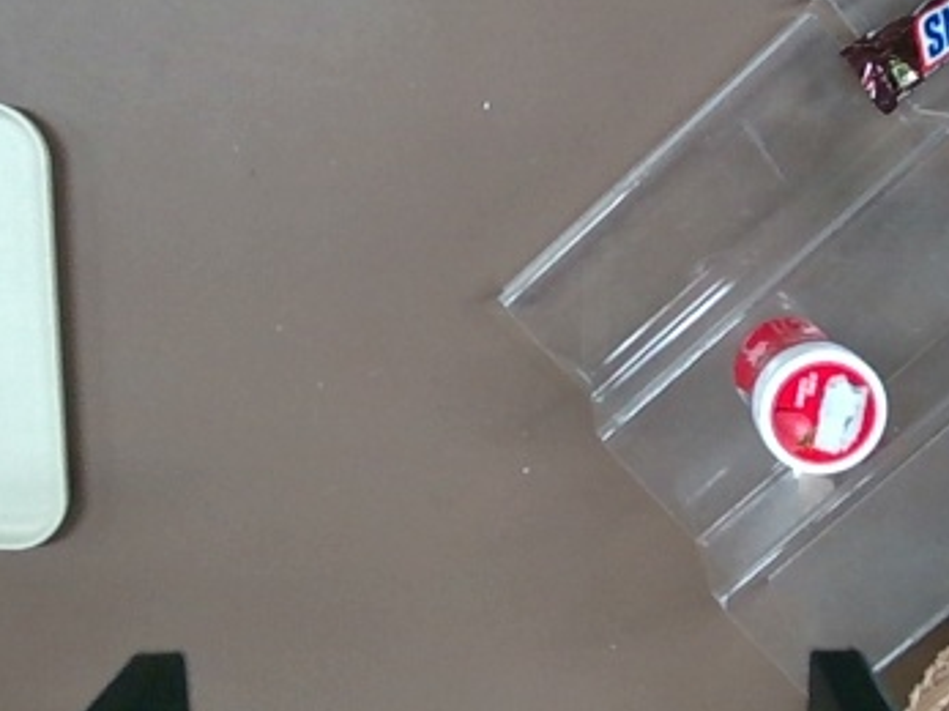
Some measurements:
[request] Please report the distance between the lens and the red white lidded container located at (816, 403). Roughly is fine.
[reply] 41 cm.
